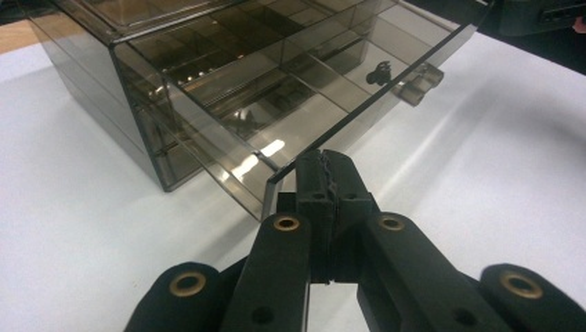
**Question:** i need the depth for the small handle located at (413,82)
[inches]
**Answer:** Around 6.1 inches.

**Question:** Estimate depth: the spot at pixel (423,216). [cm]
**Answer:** Maybe 20.5 centimeters.

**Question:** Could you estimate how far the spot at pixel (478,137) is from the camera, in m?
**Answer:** The spot at pixel (478,137) sits about 0.262 meters away.

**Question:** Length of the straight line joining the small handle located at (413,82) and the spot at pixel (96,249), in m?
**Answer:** Around 0.196 meters.

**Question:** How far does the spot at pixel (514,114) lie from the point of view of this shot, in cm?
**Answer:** It's 28.9 centimeters away.

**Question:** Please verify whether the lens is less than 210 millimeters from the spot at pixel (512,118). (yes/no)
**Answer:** no

